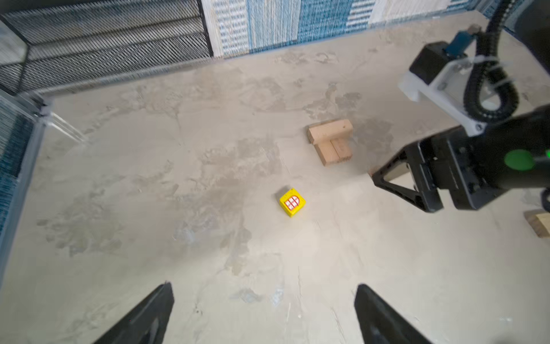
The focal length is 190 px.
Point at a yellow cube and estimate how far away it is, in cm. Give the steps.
Pixel: (291, 201)
Edge pixels: (284, 209), (300, 195)
Size in the image = √((300 - 284)² + (209 - 195)²) = 21 px
True size ≈ 3.2 cm
Distance from the camera = focal length · true size / size in the image = 190 · 3.2 / 21 = 29.0 cm
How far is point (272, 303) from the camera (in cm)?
25.0
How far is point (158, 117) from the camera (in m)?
0.39
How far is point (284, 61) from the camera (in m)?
0.46
